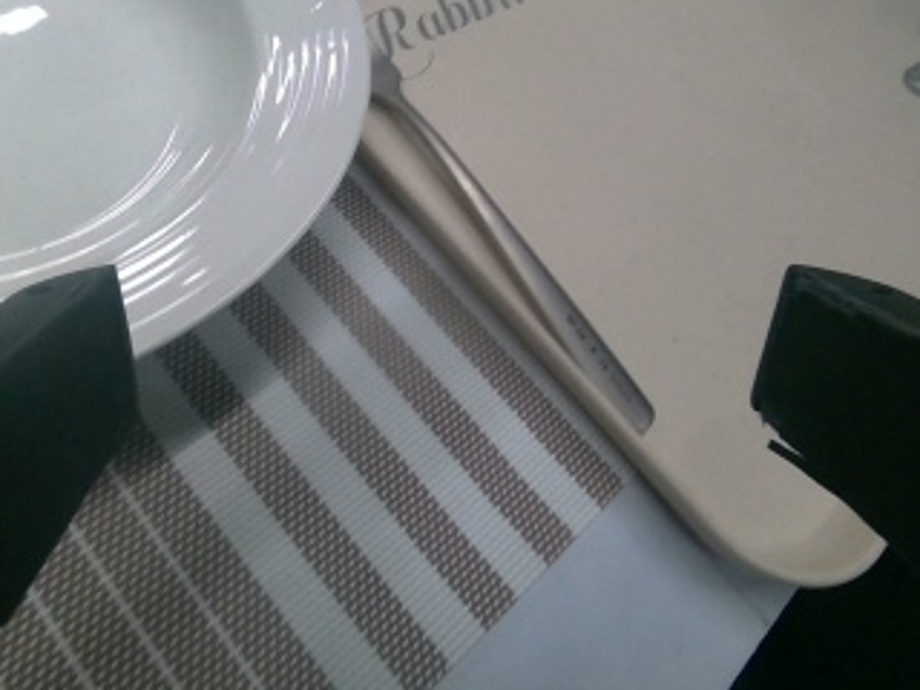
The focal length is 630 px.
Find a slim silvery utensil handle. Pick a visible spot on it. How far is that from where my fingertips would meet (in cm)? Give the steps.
Where the fingertips would meet: pixel (433, 318), depth ≈ 10.8 cm
Slim silvery utensil handle: pixel (556, 309), depth ≈ 18.5 cm
Ahead = object depth − fingertip depth = 18.5 − 10.8 = 7.7 cm
Right of the fingertips ≈ 4.0 cm
Down from the fingertips ≈ -0.6 cm
Straight-line distance = √(ahead² + right² + down²) = √(7.7² + 4.0² + (-0.6)²) = 8.7 cm
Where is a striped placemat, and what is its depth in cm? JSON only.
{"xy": [360, 472], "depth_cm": 15.7}
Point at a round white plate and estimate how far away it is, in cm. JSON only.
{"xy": [44, 136], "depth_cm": 17.1}
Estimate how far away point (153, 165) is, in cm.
17.2
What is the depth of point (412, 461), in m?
0.161
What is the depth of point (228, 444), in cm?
15.3
